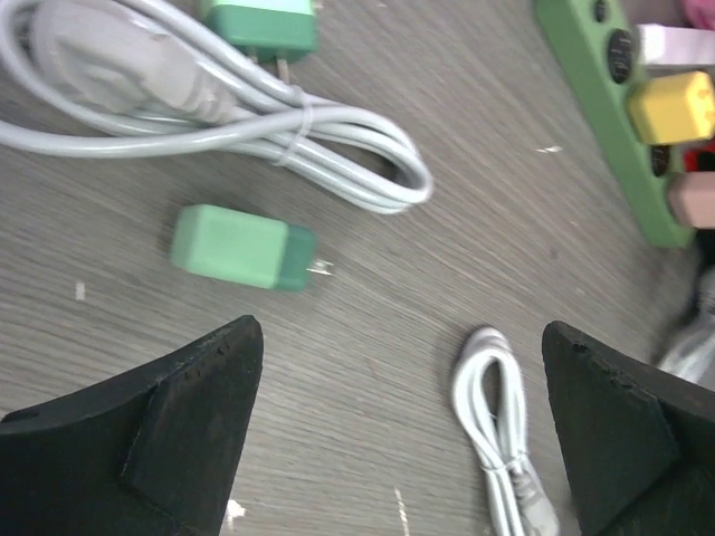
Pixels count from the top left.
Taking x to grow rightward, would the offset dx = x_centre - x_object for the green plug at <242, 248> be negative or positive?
positive

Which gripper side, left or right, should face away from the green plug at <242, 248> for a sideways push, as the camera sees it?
right

